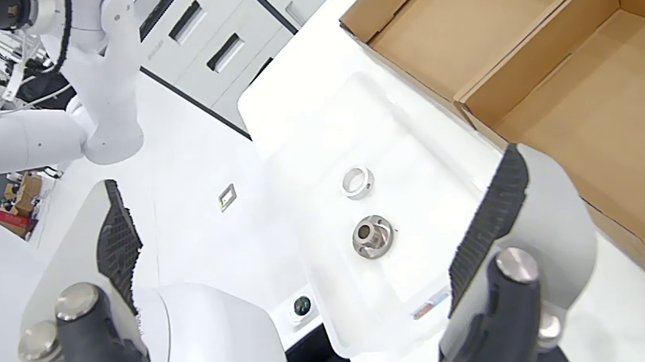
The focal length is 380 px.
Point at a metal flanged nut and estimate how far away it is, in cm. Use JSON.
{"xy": [373, 235], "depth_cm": 46.2}
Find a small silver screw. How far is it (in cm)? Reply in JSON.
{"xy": [514, 264], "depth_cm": 7.3}
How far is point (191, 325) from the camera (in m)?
0.471
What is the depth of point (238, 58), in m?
1.111
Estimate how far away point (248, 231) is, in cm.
185.4
